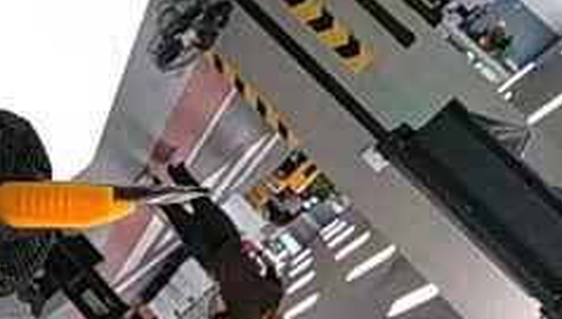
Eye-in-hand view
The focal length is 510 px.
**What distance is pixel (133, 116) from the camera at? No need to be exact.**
307 cm from the camera.

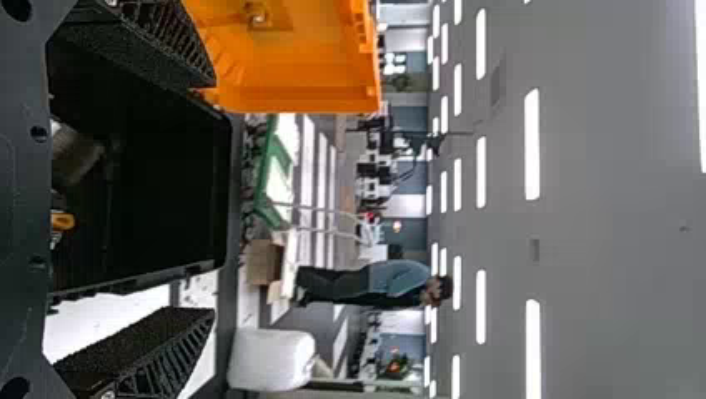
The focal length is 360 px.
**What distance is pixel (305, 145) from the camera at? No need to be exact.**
446 cm from the camera.

